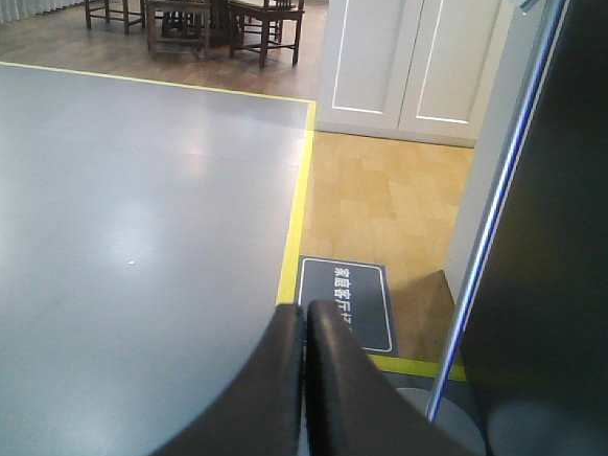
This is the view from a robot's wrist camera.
The distance from the camera to the fridge at (577, 240) is 2.9 feet.
In this image, the depth of point (249, 365) is roughly 0.3 feet.
The estimated depth of point (503, 382) from the camera is 3.7 feet.
In the real scene, the fridge at (577, 240) and point (503, 382) are separated by 1.3 feet, point to point.
In camera coordinates, point (50, 381) has a depth of 4.2 feet.
The distance from point (338, 49) to point (477, 76) is 2.6 feet.
Point (464, 440) lies at roughly 3.9 feet from the camera.
